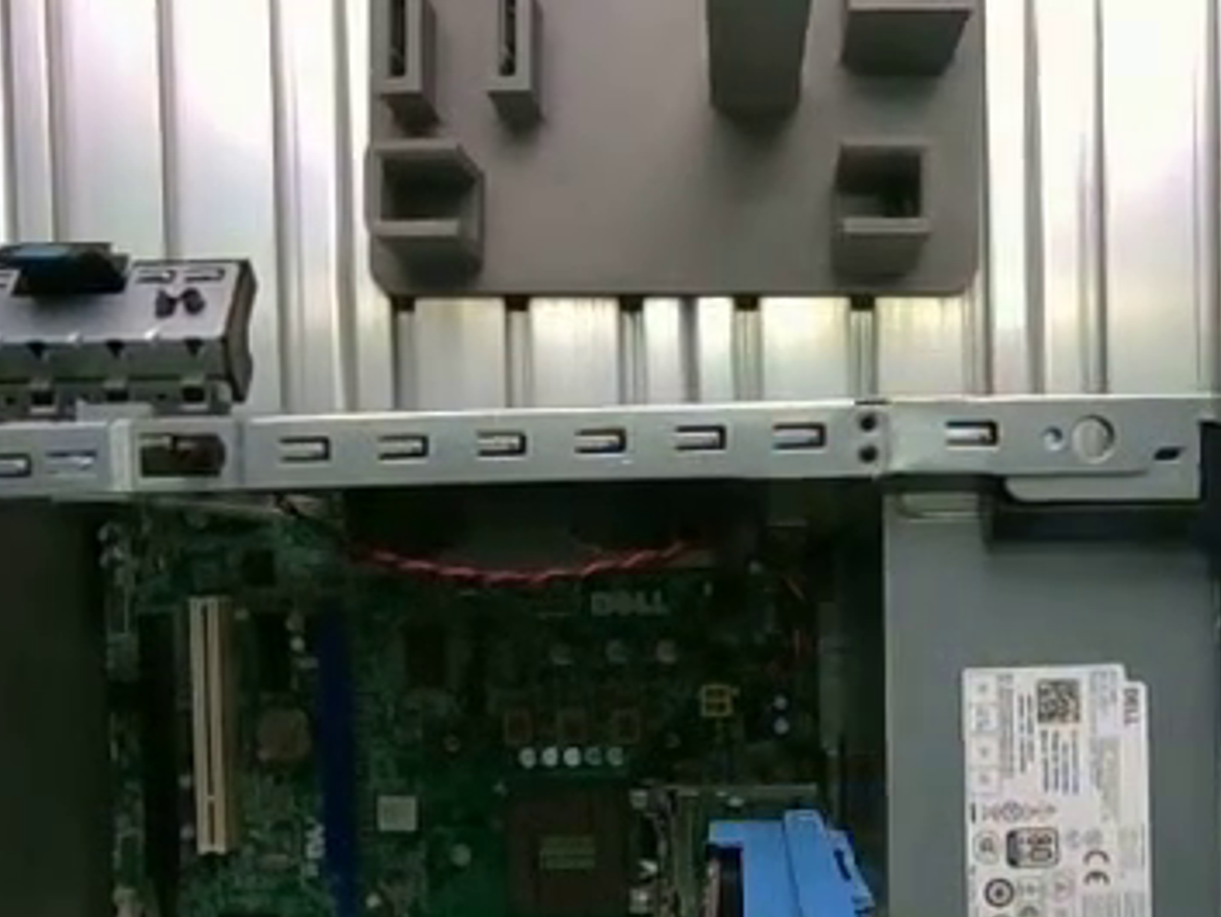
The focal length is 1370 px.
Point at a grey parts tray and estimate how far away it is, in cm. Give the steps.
Pixel: (683, 39)
Opposite edges: (378, 48), (980, 48)
Size in pixels = 980 − 378 = 602 px
Real size ≈ 20.0 cm
Depth = focal length × real size ÷ size in pixels = 1370 × 20.0 ÷ 602 = 45.5 cm
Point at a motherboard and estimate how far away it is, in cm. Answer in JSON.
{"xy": [427, 776], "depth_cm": 46.4}
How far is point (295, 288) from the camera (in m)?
0.47
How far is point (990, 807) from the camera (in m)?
0.32
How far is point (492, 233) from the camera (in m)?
0.46
